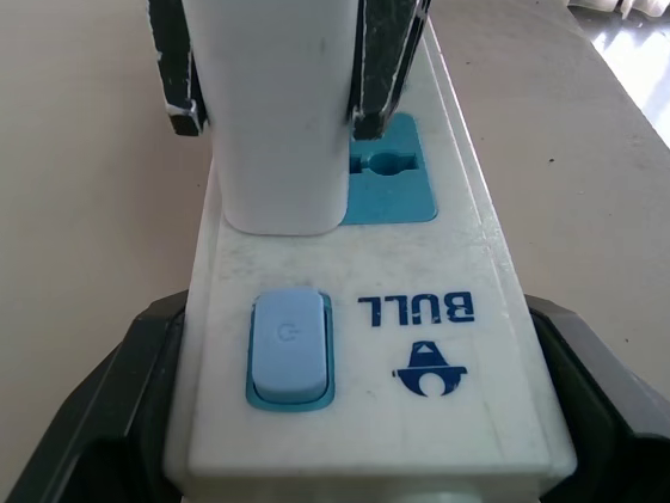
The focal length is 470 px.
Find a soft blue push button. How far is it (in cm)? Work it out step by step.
Location: (289, 344)
Edges: (290, 288), (290, 411)
Span in pixels = 411 - 288 = 123 px
True span ≈ 2.0 cm
Distance = focal length × true span / span in pixels = 470 × 2.0 / 123 = 7.6 cm
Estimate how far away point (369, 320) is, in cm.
7.8
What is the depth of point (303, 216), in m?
0.086
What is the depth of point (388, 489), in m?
0.069
